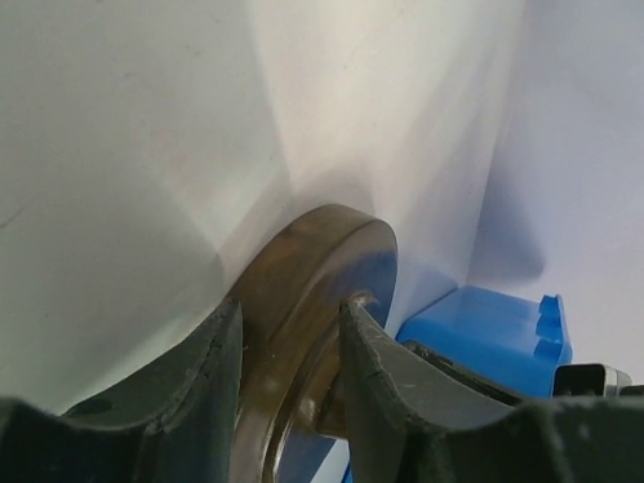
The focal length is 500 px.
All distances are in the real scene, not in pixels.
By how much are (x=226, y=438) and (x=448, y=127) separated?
0.933ft

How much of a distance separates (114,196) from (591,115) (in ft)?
1.70

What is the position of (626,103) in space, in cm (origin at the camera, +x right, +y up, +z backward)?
(28.2, 12.7, -47.9)

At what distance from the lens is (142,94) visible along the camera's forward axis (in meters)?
0.10

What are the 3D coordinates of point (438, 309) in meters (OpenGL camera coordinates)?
(0.116, -0.068, -0.508)

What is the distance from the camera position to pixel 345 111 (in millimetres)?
191

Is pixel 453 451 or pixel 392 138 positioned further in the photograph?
pixel 392 138

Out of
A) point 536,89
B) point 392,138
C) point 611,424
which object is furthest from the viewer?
point 536,89

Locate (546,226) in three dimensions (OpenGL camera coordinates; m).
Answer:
(0.282, 0.018, -0.644)

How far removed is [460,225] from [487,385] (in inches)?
11.10

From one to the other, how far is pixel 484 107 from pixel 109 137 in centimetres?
38.9

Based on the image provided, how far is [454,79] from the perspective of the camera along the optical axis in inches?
12.44

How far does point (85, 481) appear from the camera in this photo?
45 mm

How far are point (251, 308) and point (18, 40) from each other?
10.0 centimetres

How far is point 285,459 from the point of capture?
182 mm

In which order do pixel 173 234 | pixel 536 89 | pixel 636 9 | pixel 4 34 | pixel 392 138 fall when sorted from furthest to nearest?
pixel 536 89, pixel 636 9, pixel 392 138, pixel 173 234, pixel 4 34

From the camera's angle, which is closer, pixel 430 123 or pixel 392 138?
pixel 392 138

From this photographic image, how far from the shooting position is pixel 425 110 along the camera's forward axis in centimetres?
28.1

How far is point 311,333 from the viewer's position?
0.566 feet

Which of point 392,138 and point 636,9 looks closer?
point 392,138

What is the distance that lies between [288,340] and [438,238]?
12.44 inches

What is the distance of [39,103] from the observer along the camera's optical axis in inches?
3.26

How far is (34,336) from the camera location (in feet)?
0.32
